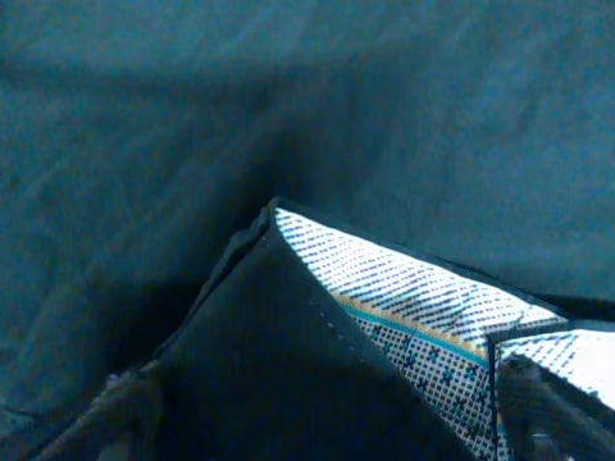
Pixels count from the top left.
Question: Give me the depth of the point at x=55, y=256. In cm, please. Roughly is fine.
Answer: about 16 cm

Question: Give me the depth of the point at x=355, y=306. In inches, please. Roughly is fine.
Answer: about 5 in

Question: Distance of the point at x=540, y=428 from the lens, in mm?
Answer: about 74 mm

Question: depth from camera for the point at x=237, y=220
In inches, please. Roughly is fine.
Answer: about 6 in

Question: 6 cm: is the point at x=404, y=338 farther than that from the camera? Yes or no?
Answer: yes

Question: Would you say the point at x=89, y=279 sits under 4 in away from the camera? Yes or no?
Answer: no

